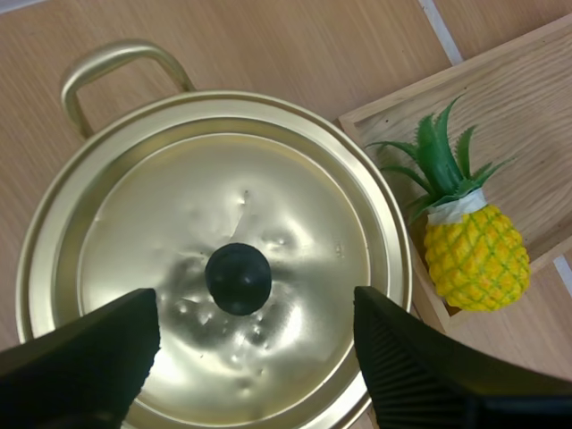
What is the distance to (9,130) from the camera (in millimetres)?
206

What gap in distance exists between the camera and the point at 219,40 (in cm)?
23.9

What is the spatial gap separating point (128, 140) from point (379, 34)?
21.1 cm

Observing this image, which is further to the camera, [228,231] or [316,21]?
[316,21]

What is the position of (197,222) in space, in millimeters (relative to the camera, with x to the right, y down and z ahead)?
(-42, 4, 154)

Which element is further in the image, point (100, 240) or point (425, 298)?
point (425, 298)

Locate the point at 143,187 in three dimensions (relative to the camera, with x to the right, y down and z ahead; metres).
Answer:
(-0.066, -0.012, 0.154)

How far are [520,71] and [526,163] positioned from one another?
77 millimetres

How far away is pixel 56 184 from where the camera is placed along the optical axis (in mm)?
142

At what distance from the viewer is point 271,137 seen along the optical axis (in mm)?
167

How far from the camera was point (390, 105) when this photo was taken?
0.24m

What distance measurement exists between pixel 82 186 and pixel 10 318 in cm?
11.6

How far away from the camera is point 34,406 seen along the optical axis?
0.06 m

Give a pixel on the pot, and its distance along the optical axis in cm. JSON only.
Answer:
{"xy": [304, 206], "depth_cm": 16.7}

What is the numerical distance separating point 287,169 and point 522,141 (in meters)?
0.22

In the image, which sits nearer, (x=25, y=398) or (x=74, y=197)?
(x=25, y=398)

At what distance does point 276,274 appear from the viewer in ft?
0.52

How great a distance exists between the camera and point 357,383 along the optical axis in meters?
0.17
